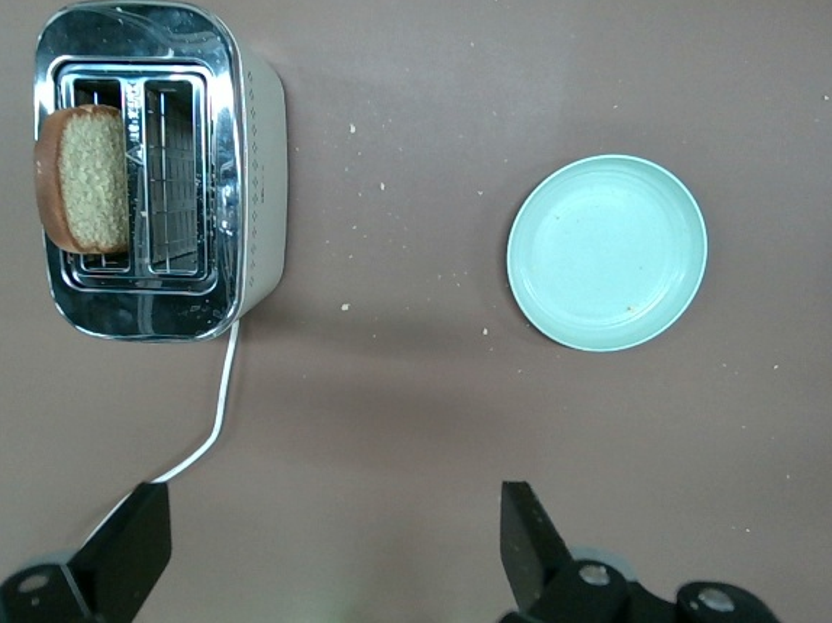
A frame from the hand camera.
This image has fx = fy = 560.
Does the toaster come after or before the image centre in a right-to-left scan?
After
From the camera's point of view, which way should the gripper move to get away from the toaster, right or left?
Right
